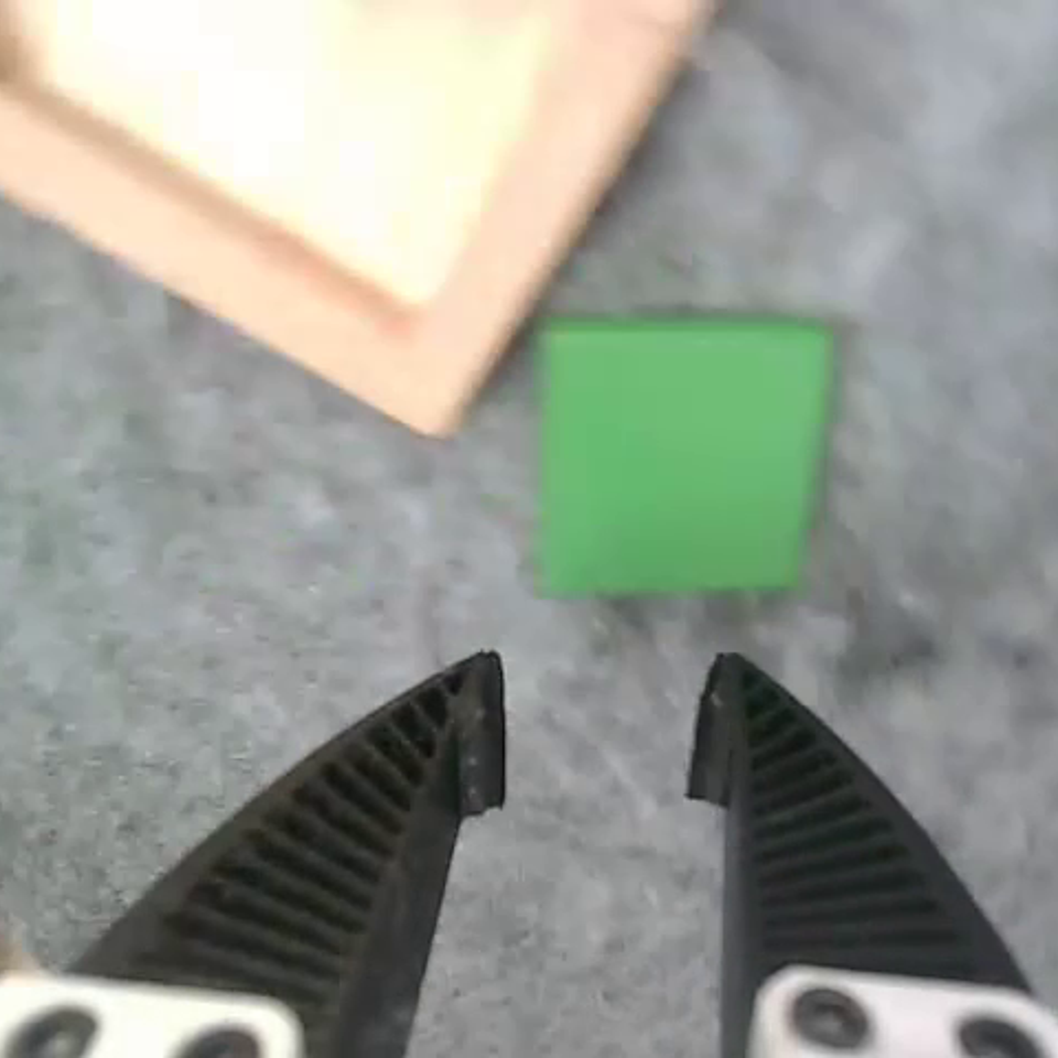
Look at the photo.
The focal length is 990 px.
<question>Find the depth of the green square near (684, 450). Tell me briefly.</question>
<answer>The distance between the lens and the green square near (684, 450) is 126 millimetres.</answer>
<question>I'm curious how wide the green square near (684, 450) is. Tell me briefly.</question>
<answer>The green square near (684, 450) has a width of 37 millimetres.</answer>
